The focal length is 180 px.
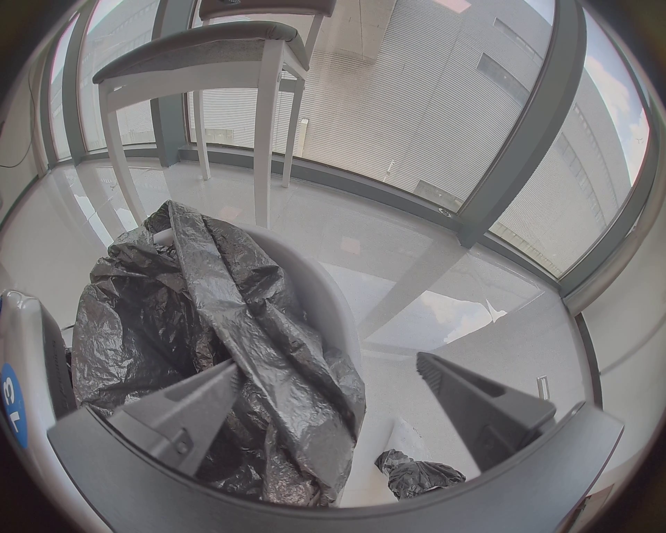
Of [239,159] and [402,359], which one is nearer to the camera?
[402,359]

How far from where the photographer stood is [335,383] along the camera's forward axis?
8.6cm

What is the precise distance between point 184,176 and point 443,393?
97.4 cm

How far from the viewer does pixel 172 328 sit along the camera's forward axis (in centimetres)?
14.6

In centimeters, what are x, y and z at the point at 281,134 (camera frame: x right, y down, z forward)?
(-22.1, -56.3, 64.3)

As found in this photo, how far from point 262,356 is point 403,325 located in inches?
15.34

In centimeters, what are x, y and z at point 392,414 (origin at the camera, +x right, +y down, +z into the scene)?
(11.6, 28.7, 28.0)

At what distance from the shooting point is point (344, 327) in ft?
0.379

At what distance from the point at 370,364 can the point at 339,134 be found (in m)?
0.806

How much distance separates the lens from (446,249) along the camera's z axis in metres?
0.673

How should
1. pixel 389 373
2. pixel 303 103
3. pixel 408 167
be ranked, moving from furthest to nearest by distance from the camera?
1. pixel 408 167
2. pixel 303 103
3. pixel 389 373

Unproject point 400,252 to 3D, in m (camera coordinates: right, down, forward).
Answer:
(0.222, -0.049, 0.575)

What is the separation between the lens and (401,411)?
0.284m

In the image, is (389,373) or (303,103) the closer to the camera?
(389,373)

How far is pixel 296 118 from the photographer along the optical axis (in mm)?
458

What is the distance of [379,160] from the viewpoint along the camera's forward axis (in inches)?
27.44

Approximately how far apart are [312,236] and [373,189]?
15.00 inches

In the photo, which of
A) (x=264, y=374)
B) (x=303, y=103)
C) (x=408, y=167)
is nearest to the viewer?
(x=264, y=374)

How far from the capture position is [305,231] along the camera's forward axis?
52.5cm

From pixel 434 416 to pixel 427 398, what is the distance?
0.044 metres

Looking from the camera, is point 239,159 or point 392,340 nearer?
point 392,340

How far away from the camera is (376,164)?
71.3 centimetres
